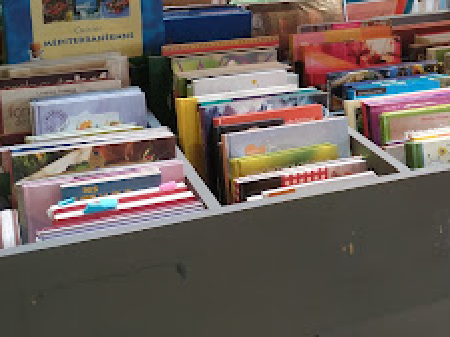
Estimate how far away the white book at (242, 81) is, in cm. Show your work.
Edge pixels: (186, 86), (298, 76)
True size ≈ 21.4 cm
Apparent size = √((298 - 186)² + (86 - 76)²) = 112 px
Focal length ≈ 720 px
Depth = focal length · true size / apparent size = 720 · 21.4 / 112 = 137.6 cm
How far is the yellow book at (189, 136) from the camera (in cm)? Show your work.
Edge pixels: (192, 96), (201, 176)
True size ≈ 14.2 cm
Apparent size = √((201 - 192)² + (176 - 96)²) = 81 px
Depth = focal length · true size / apparent size = 720 · 14.2 / 81 = 126.2 cm
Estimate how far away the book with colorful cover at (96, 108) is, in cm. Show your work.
Edge pixels: (30, 116), (146, 106)
True size ≈ 20.3 cm
Apparent size = √((146 - 30)² + (116 - 106)²) = 116 px
Depth = focal length · true size / apparent size = 720 · 20.3 / 116 = 126.0 cm
